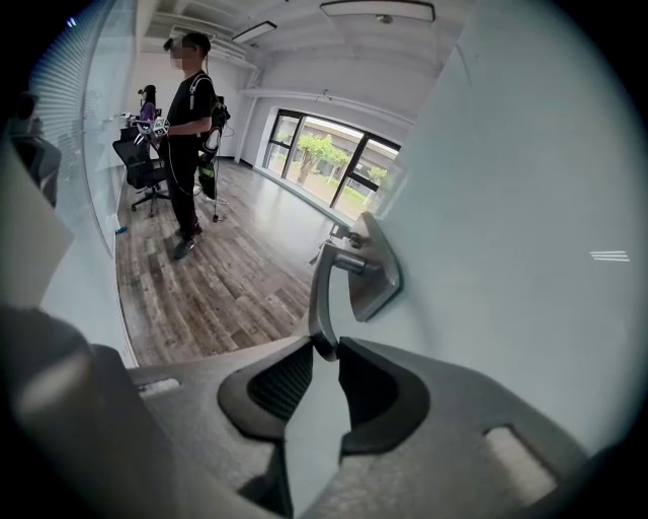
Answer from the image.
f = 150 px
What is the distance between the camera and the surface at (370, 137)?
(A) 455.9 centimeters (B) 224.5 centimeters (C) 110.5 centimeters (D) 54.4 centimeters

B

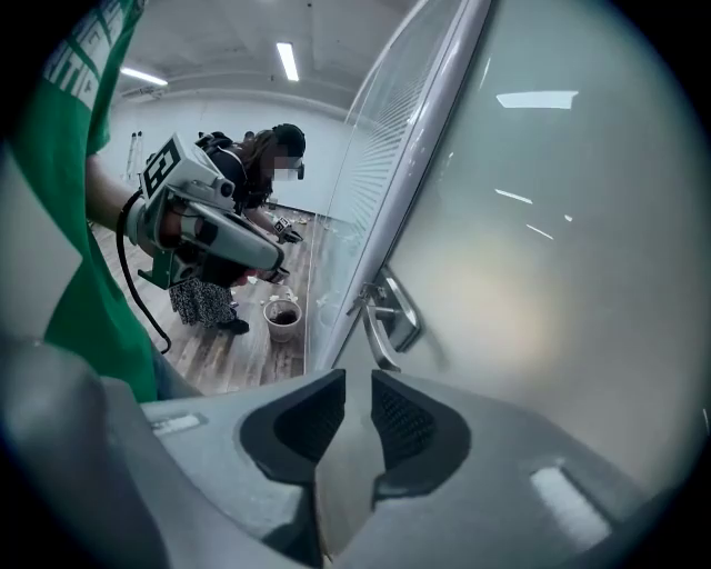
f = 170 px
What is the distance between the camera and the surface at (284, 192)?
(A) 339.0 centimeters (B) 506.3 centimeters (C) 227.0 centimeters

A

